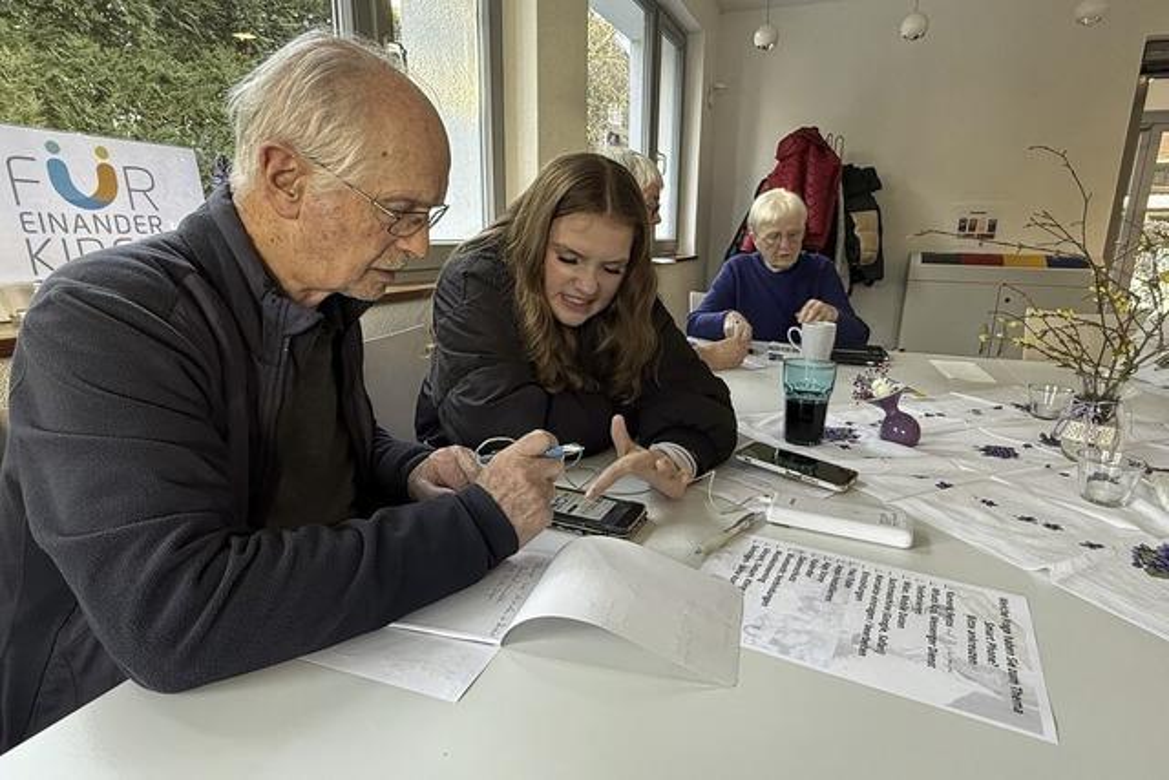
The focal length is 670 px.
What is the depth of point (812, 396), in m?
1.250
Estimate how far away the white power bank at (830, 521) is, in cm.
87.6
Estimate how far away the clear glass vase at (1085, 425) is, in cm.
123.4
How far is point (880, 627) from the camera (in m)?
0.658
